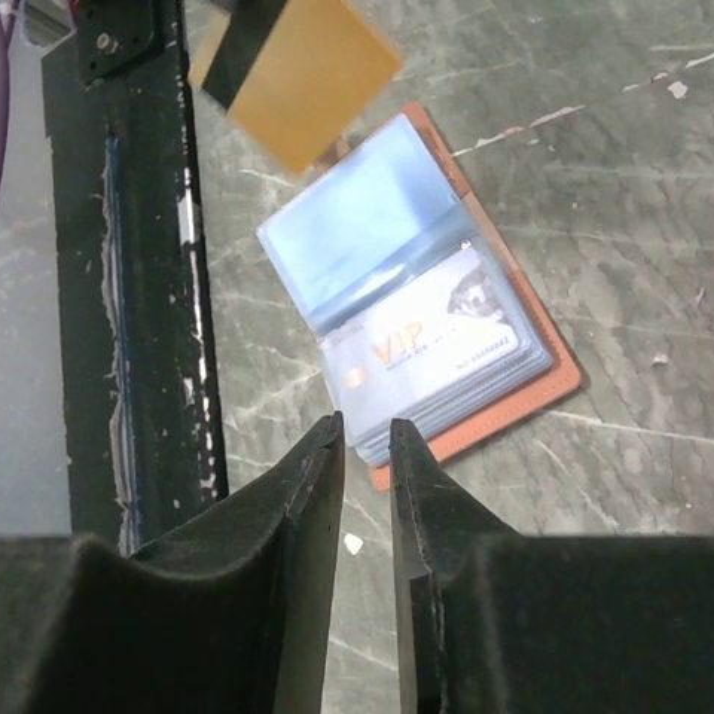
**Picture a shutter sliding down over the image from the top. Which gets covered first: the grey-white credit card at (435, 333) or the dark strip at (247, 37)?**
the dark strip

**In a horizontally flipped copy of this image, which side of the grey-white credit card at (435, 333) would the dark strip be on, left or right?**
right

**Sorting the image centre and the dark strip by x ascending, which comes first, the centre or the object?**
the object

